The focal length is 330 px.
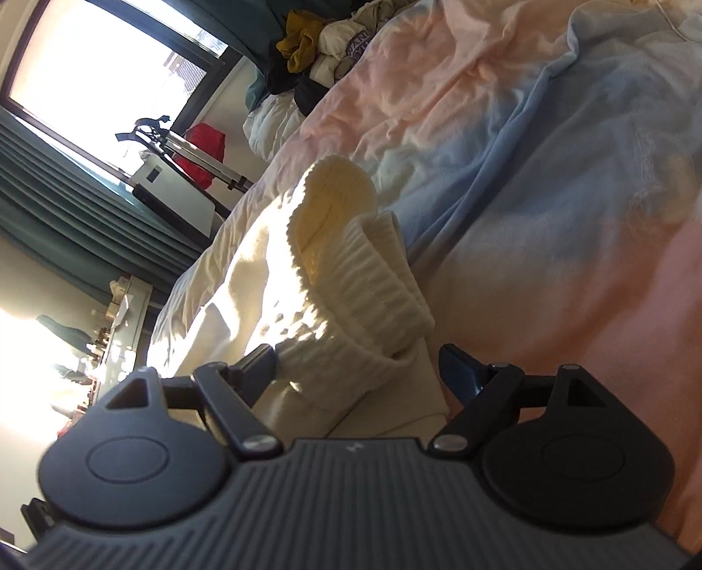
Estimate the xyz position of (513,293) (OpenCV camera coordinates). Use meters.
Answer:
(0.093, 0.012, 0.181)

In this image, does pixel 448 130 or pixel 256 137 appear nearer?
pixel 448 130

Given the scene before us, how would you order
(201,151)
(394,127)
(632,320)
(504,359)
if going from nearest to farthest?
(632,320) < (504,359) < (394,127) < (201,151)

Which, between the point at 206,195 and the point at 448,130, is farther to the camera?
the point at 206,195

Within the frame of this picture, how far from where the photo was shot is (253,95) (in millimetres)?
1200

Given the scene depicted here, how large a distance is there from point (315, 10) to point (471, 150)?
1384mm

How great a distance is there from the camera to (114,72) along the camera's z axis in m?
1.136

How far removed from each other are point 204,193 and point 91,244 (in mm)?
1063

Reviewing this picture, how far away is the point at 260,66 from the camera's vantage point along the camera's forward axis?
1105mm

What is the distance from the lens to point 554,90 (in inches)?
8.36

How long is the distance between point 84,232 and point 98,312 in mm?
505

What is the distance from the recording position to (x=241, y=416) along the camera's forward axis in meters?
0.066

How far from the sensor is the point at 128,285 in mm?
1586

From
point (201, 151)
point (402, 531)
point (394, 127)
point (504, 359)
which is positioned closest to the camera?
point (402, 531)

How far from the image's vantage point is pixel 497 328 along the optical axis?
179 mm

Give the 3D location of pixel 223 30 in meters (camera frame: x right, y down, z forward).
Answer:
(-0.565, -1.023, 1.000)

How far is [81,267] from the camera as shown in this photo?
154.2 cm

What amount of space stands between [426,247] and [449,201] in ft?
0.142

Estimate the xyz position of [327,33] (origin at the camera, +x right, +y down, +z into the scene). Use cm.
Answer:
(-10.0, -78.3, 84.8)

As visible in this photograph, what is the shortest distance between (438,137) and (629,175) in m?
0.189

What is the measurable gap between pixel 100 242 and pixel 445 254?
205.8 centimetres

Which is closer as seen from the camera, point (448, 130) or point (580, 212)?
point (580, 212)

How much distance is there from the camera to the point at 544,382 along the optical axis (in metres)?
0.082
